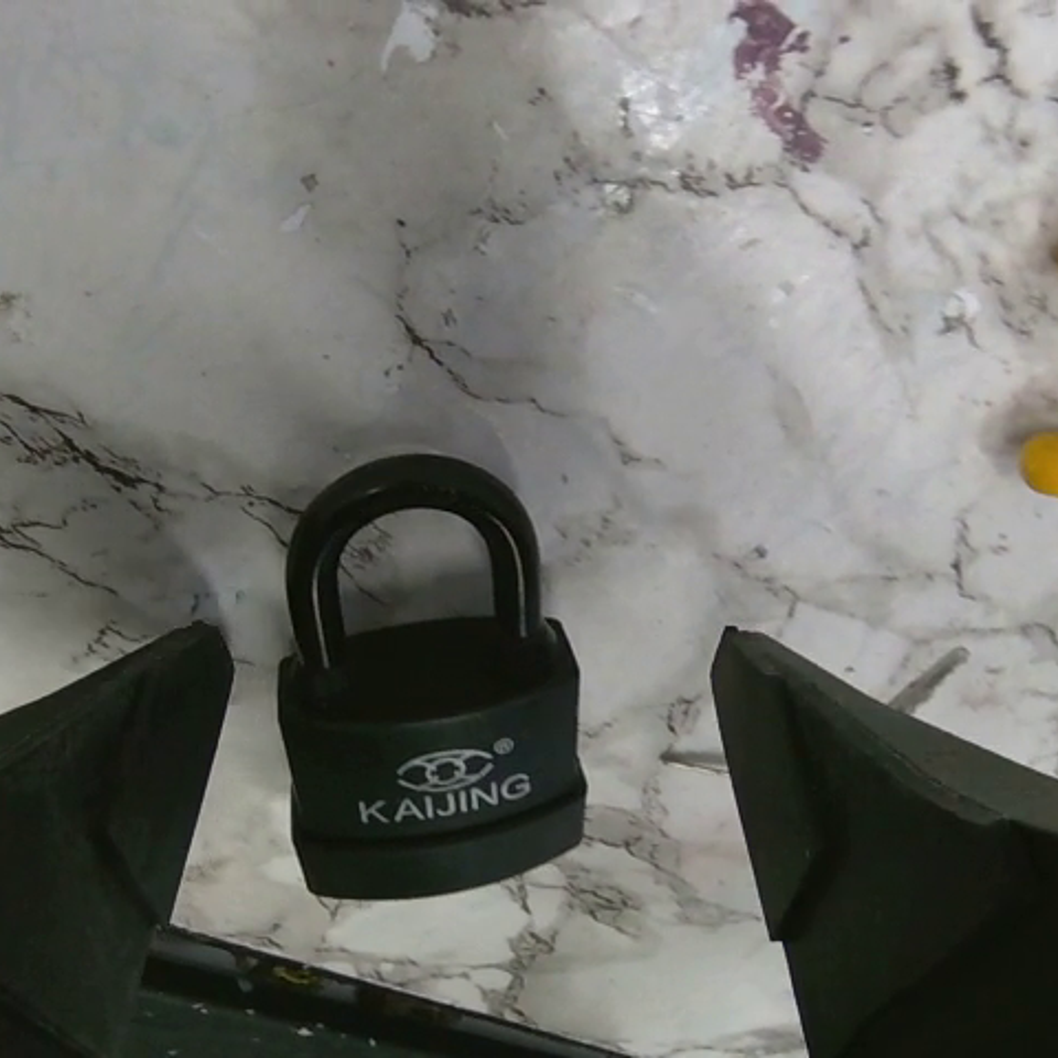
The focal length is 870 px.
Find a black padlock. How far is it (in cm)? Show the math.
Position in the image: (437, 752)
Edge pixels: (278, 684), (577, 666)
Size in the image = √((577 − 278)² + (684 − 666)²) = 300 px
Actual size ≈ 5.2 cm
Distance from the camera = focal length × actual size / size in the image = 870 × 5.2 / 300 = 15.1 cm
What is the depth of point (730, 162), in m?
0.123
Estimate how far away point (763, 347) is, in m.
0.143
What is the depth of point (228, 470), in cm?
13.6
